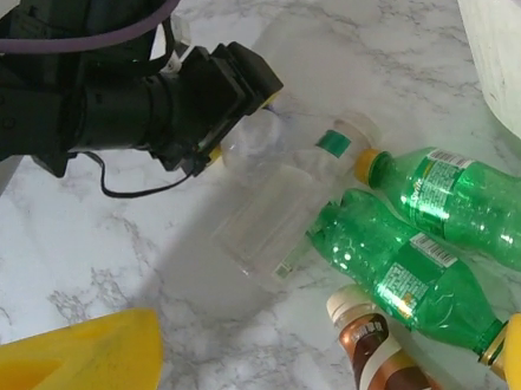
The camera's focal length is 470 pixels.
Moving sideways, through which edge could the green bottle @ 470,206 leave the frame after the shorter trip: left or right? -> Right
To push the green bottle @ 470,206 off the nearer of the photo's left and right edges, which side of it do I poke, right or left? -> Left
